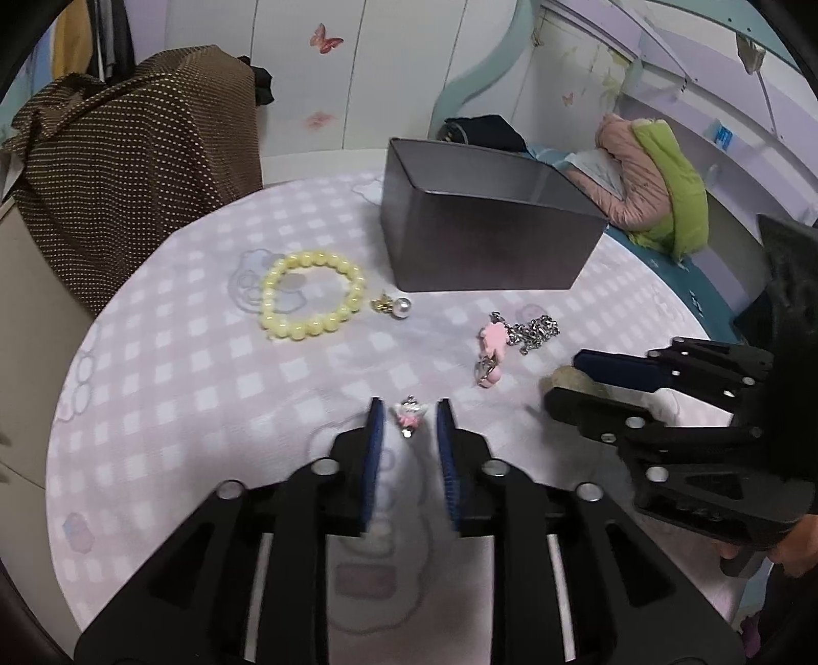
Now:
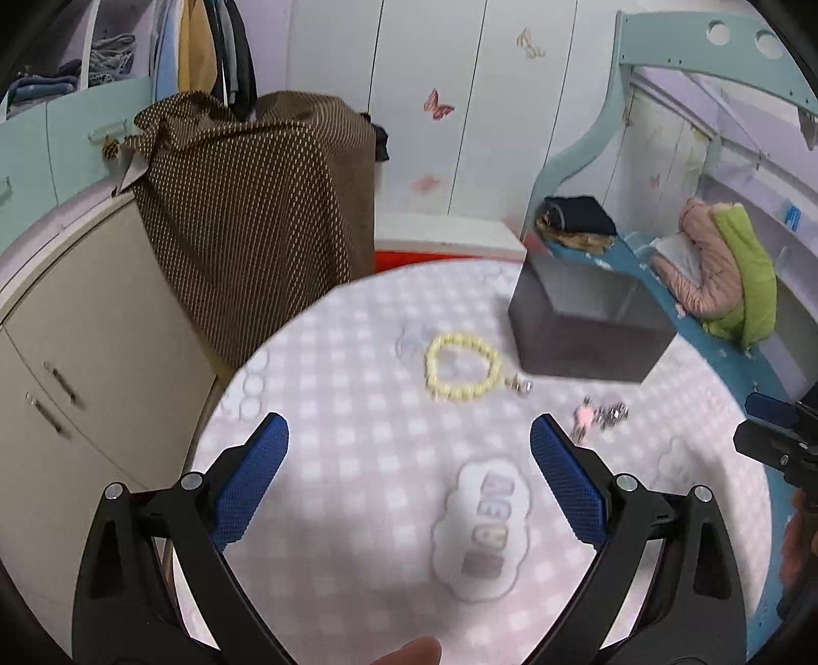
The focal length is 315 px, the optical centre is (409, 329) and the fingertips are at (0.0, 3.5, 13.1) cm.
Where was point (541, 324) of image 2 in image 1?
[407, 216]
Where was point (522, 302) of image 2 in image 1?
[389, 197]
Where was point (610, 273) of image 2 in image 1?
[510, 156]
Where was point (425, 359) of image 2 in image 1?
[262, 291]
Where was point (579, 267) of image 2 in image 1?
[460, 148]
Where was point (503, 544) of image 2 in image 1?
[390, 547]
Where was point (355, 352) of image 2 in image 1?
[182, 301]
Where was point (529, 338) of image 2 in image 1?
[399, 240]
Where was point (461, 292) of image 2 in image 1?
[322, 205]
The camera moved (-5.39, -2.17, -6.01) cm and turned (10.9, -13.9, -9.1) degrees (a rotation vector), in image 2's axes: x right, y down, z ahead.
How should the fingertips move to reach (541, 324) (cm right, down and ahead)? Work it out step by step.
Same point in image 1: (407, 216)
Lens distortion: too large to triangulate
Depth by eye ≈ 22.1 cm
Right of the camera ≈ 9.8 cm
Down from the camera ≈ -0.3 cm
From the fingertips = (right, down, depth) - fingertips = (9.8, -0.3, 22.1) - (0.0, 3.5, 13.1) = (9.8, -3.8, 9.0) cm
Between the fingers? no
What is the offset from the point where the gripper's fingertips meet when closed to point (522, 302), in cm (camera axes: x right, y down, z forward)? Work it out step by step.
Same point in image 1: (389, 197)
Lens distortion: too large to triangulate
Depth by eye ≈ 26.7 cm
Right of the camera ≈ 10.1 cm
Down from the camera ≈ -2.4 cm
From the fingertips = (right, down, depth) - fingertips = (10.1, -2.4, 26.7) - (0.0, 3.5, 13.1) = (10.1, -5.9, 13.6) cm
Between the fingers? no
